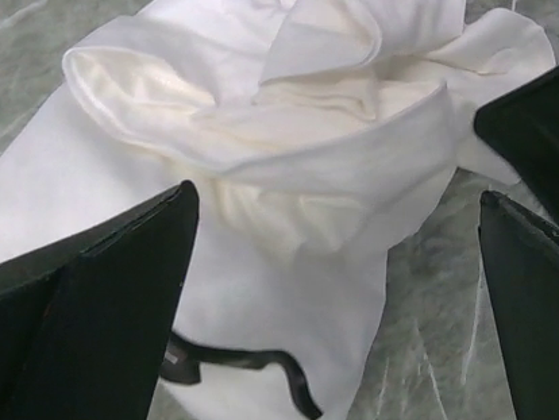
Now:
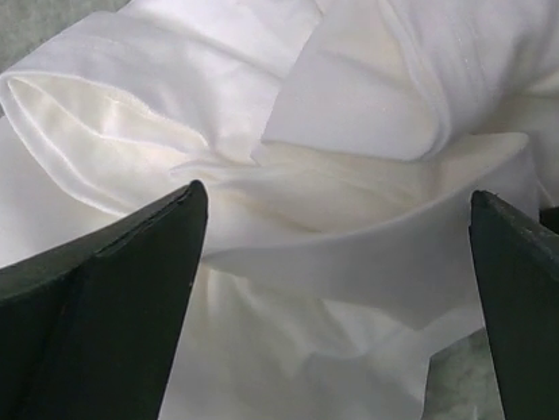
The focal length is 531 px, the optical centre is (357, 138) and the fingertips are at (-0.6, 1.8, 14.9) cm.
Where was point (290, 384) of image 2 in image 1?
[292, 273]
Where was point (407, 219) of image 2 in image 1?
[363, 135]
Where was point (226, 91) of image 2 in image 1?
[222, 71]
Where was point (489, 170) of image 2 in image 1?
[419, 103]
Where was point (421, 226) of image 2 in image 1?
[374, 139]
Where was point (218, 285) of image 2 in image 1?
[230, 196]
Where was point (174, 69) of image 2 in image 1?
[187, 53]
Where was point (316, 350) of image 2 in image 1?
[304, 242]
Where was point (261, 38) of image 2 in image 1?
[244, 36]
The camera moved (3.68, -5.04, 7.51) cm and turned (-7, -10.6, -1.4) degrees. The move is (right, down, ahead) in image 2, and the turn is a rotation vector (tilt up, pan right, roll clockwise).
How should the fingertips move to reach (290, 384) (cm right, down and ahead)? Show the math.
Match in image 1: (292, 273)
Lens distortion: small
With the camera's turn undone = (292, 273) rotated by (7, 10.6, 1.4) degrees = (389, 205)
Shift in y = 205 − 384 = -179 px
Pixels from centre = 205 − 138 = 67 px
Depth = (focal length × move down − pixels from centre × move ahead) ÷ shift = (531 × (-5.04) − 67 × 7.51) ÷ (-179) = (-2676.24 − 503.17) ÷ (-179) = -3179.41 ÷ (-179) = 17.8 cm
Right of the camera = (x − centre x) × depth ÷ focal length = (290 − 357) × 17.8 ÷ 531 = -2.2 cm
Down from the camera = (y − centre y) × depth ÷ focal length = (384 − 138) × 17.8 ÷ 531 = 8.2 cm
From the fingertips = (right, down, depth) − fingertips = (-2.2, 8.2, 17.8) − (-0.6, 1.8, 14.9) = (-1.6, 6.4, 2.9) cm
If I closed now, would that point be between the fingertips? no
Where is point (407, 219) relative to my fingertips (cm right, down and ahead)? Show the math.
Match in image 1: (363, 135)
Lens distortion: small
With the camera's turn undone = (363, 135) rotated by (7, 10.6, 1.4) degrees = (464, 70)
Shift in y = 70 − 219 = -149 px
Pixels from centre = 70 − 138 = -68 px
Depth = (focal length × move down − pixels from centre × move ahead) ÷ shift = (531 × (-5.04) − (-68) × 7.51) ÷ (-149) = (-2676.24 − (-510.68)) ÷ (-149) = -2165.56 ÷ (-149) = 14.5 cm
Right of the camera = (x − centre x) × depth ÷ focal length = (407 − 357) × 14.5 ÷ 531 = 1.4 cm
Down from the camera = (y − centre y) × depth ÷ focal length = (219 − 138) × 14.5 ÷ 531 = 2.2 cm
From the fingertips = (right, down, depth) − fingertips = (1.4, 2.2, 14.5) − (-0.6, 1.8, 14.9) = (2.0, 0.4, -0.4) cm
If I closed now, would that point be between the fingertips? yes
